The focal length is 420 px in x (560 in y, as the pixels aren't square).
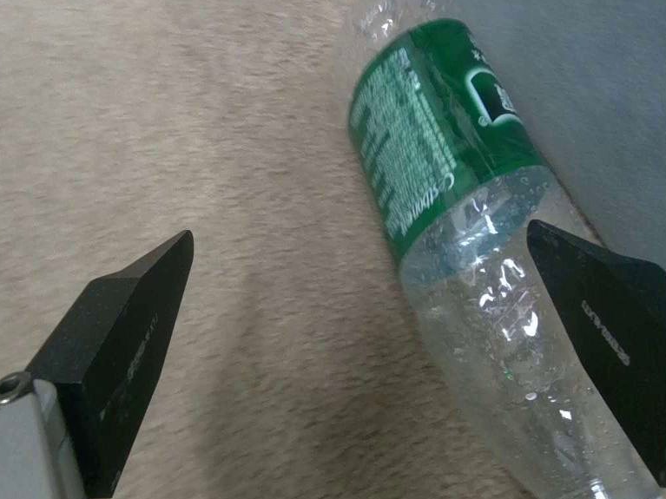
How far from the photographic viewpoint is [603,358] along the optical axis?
10.3cm

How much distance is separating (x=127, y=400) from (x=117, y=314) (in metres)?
0.01

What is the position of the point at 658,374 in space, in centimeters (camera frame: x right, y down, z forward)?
(6.6, 1.9, 8.7)

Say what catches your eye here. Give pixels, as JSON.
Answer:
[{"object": "clear green-labelled plastic bottle", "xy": [464, 207]}]

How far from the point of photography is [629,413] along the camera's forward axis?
0.10 metres

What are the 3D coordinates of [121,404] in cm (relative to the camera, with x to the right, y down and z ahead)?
(-4.4, 2.4, 8.7)

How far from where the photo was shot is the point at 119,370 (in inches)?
3.41

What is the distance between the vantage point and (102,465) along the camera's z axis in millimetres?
80

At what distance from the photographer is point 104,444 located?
0.266ft

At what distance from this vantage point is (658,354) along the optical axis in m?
0.09

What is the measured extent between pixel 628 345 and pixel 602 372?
0.01m

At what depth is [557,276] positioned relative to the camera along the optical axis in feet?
0.40

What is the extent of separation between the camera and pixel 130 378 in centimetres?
9.2
